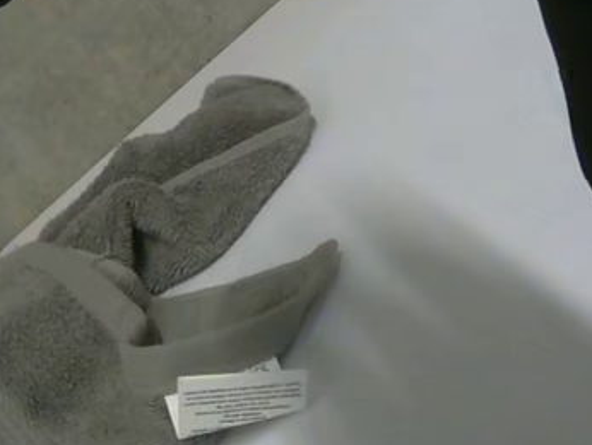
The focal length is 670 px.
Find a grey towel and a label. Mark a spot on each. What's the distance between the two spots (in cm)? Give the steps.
Grey towel: pixel (7, 427), depth ≈ 29.8 cm
Label: pixel (207, 404), depth ≈ 23.5 cm
Gap across the image ≈ 9.9 cm
Depth gap = 29.8 - 23.5 = 6.3 cm
Straight-line distance = sqrt(gap across the image^2 + depth gap^2) = sqrt(9.9^2 + 6.3^2) = 11.7 cm
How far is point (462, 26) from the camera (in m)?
0.37
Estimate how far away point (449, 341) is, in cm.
21.9
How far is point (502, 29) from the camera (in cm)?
33.8
